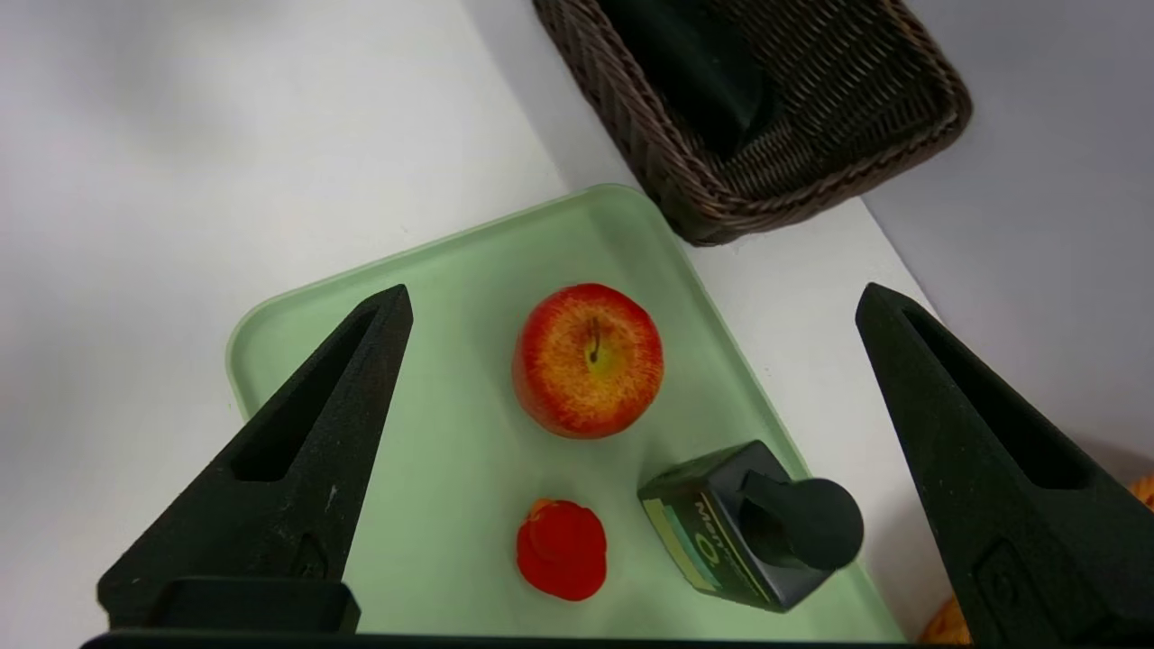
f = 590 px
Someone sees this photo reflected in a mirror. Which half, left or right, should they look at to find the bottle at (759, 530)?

left

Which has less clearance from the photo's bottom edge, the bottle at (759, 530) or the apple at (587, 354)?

the bottle

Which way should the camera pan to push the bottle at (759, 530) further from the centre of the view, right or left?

left

